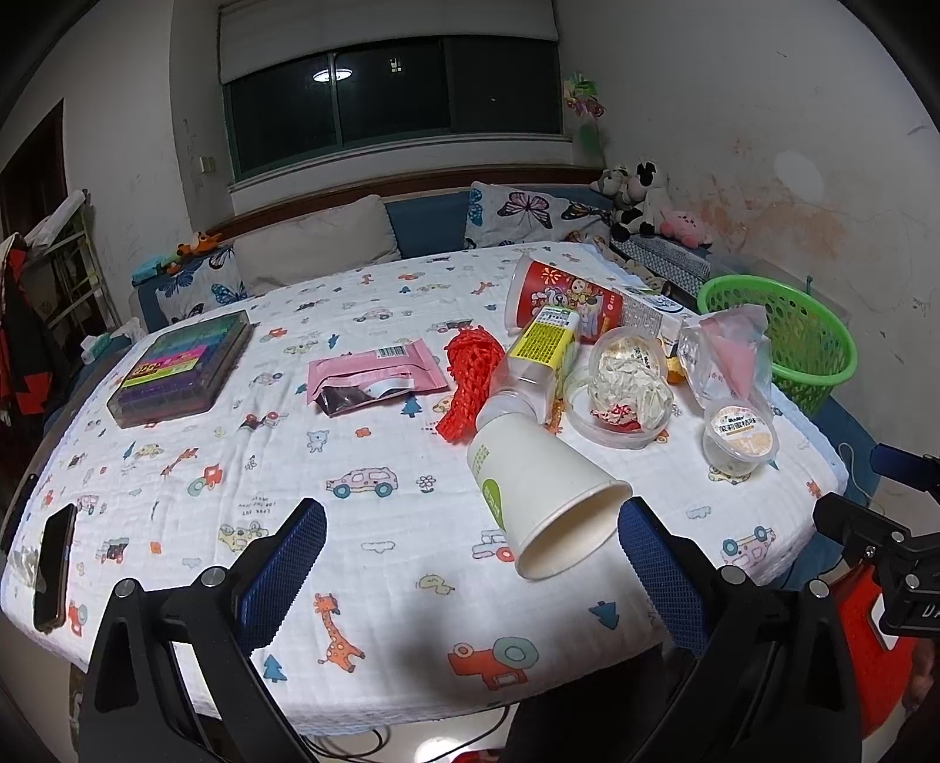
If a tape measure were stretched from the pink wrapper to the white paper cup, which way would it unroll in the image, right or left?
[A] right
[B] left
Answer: [A] right
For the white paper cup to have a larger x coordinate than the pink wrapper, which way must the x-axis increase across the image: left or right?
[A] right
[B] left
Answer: [A] right
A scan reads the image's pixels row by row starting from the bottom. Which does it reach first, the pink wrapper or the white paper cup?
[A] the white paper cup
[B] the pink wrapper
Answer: [A] the white paper cup
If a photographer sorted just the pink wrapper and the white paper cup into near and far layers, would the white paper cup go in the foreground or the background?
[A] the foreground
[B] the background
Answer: [A] the foreground
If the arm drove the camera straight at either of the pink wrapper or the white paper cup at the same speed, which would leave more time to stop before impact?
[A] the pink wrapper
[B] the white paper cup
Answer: [A] the pink wrapper
